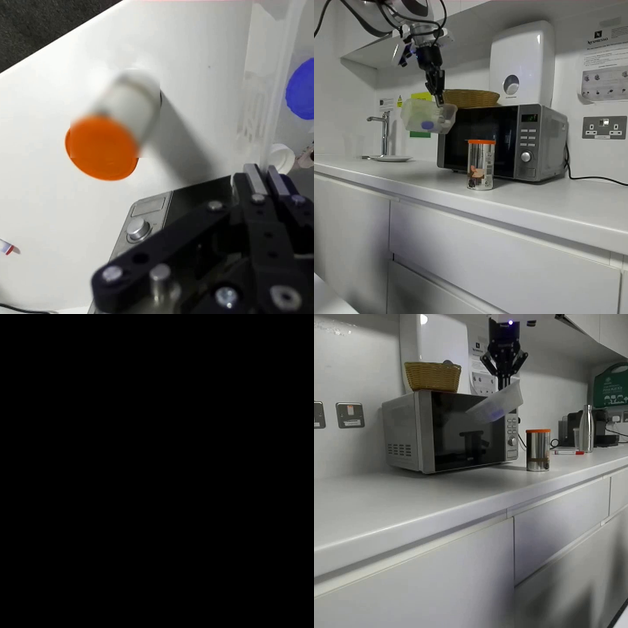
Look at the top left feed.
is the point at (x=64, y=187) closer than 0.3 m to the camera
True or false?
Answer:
false
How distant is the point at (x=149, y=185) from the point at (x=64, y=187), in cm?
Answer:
approx 16.0 cm
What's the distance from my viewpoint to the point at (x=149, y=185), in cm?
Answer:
Maybe 50.9 cm.
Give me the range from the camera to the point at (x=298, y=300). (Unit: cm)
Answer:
Somewhere near 6.6 cm.
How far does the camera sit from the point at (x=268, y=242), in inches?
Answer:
Depth: 3.6 in.
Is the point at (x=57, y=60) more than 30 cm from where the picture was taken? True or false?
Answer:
true
